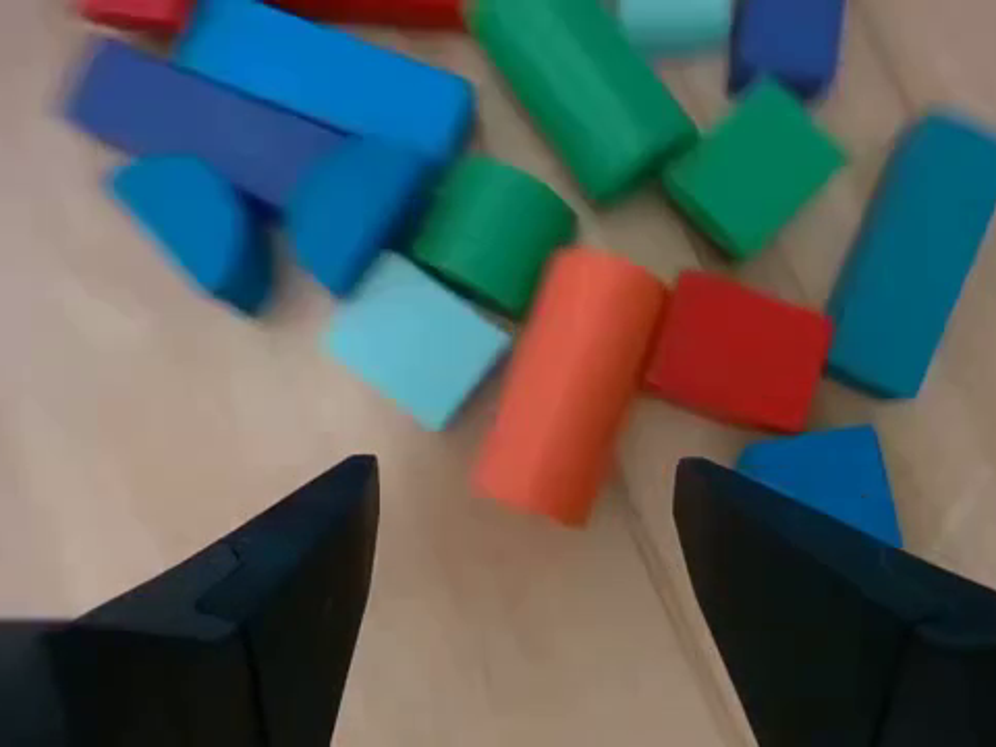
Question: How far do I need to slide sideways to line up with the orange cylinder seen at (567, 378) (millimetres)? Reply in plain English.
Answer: The left/right displacement of the orange cylinder seen at (567, 378) relative to the tool tip is 12 mm right.

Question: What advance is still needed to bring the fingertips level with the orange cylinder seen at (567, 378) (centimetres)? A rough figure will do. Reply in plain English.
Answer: The orange cylinder seen at (567, 378) lies ahead of the gripper tips, along the gripper axis, by 4 cm.

